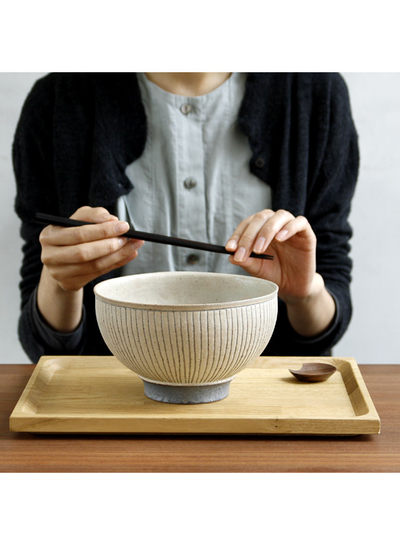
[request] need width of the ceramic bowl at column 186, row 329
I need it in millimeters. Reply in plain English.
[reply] The real-world width of the ceramic bowl at column 186, row 329 is close to 143 millimeters.
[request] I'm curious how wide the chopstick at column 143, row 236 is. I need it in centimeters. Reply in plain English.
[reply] In reality, the chopstick at column 143, row 236 is 0.8 centimeters wide.
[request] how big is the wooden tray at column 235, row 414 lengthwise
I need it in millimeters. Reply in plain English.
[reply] The real-world length of the wooden tray at column 235, row 414 comes to approximately 305 millimeters.
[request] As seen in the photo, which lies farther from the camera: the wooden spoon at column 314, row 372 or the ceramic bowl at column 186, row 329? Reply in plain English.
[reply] Between the wooden spoon at column 314, row 372 and the ceramic bowl at column 186, row 329, the object deeper in the scene is the wooden spoon.
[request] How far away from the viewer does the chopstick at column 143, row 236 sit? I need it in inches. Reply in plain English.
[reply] The depth of the chopstick at column 143, row 236 is 31.7 inches.
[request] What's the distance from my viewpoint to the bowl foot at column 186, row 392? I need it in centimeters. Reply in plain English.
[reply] The camera is separated from the bowl foot at column 186, row 392 by 72.0 centimeters.
